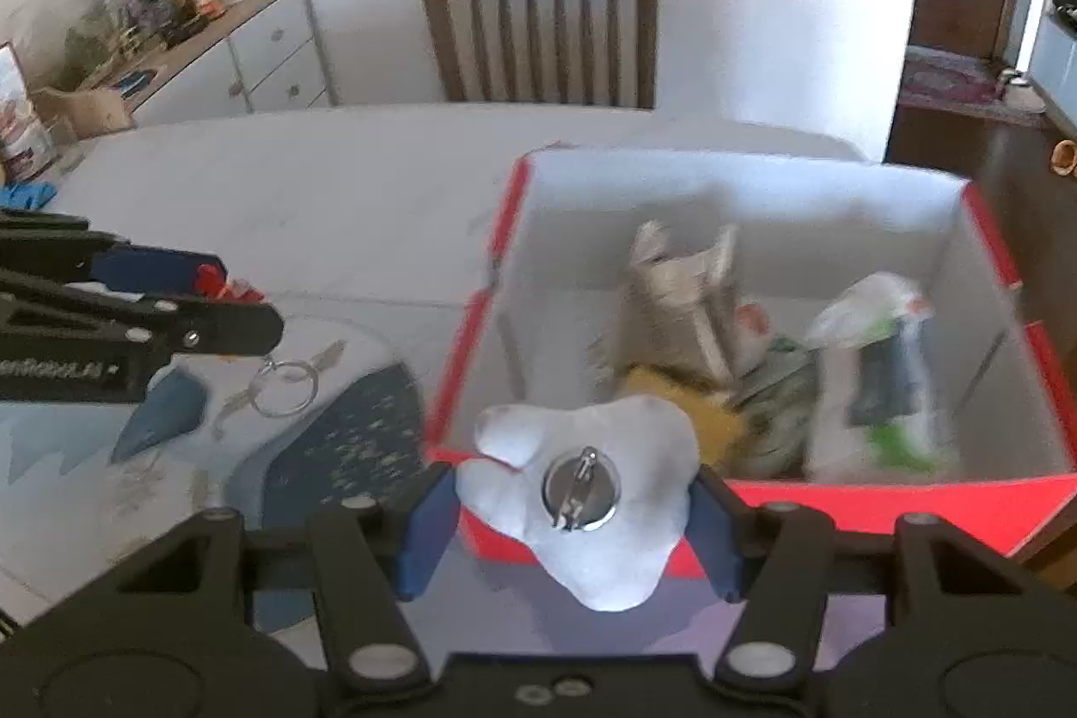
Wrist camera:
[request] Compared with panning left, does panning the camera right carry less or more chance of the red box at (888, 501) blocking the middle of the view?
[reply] more
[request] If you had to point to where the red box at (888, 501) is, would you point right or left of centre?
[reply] right
